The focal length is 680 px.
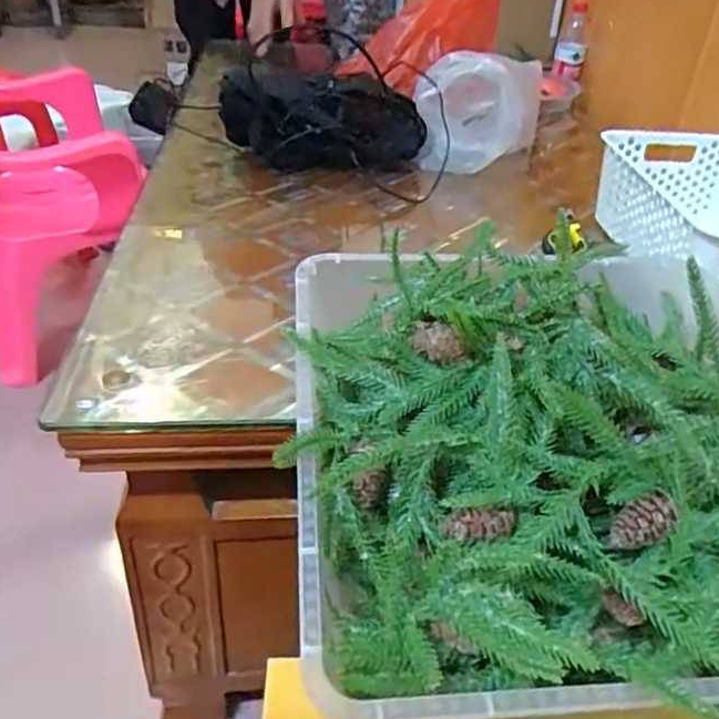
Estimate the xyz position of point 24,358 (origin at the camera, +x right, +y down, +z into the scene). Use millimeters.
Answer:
(-705, -4, 1446)

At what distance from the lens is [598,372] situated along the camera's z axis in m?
0.355

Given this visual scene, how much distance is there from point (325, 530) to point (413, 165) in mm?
837

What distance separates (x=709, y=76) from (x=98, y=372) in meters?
0.999

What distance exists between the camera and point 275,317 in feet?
2.203

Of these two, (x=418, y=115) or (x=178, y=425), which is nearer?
(x=178, y=425)

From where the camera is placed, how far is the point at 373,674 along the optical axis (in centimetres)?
30.6

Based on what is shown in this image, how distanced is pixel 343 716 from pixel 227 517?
402mm

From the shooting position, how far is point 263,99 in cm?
99.8

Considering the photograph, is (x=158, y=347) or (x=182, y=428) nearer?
(x=182, y=428)

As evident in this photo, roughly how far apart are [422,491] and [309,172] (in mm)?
748

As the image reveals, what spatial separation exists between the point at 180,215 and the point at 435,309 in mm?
565

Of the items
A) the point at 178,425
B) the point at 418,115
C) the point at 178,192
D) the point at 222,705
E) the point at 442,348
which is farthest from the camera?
the point at 418,115

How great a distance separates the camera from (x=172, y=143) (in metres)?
1.082

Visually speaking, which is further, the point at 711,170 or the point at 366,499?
the point at 711,170

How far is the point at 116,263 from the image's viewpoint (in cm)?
75.4

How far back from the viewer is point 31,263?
1.369 metres

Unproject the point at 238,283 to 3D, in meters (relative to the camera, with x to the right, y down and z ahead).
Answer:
(-0.131, -0.083, 0.738)

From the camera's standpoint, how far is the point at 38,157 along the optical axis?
118.6 centimetres

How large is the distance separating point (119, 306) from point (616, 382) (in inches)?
20.03

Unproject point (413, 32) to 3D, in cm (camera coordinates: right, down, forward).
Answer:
(9.6, -57.8, 117.7)

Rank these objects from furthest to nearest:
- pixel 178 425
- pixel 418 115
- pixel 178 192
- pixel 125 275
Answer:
pixel 418 115
pixel 178 192
pixel 125 275
pixel 178 425

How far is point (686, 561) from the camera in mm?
316
